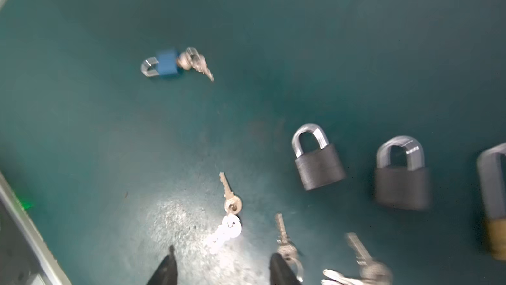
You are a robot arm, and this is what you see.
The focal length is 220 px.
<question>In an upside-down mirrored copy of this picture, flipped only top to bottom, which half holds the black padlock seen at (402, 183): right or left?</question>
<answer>right</answer>
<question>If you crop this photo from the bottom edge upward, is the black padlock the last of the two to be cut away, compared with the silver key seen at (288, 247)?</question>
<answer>yes</answer>
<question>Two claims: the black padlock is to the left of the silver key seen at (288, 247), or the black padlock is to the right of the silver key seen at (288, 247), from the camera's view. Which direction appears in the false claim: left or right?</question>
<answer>left</answer>
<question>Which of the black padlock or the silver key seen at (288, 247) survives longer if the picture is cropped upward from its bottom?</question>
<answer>the black padlock</answer>
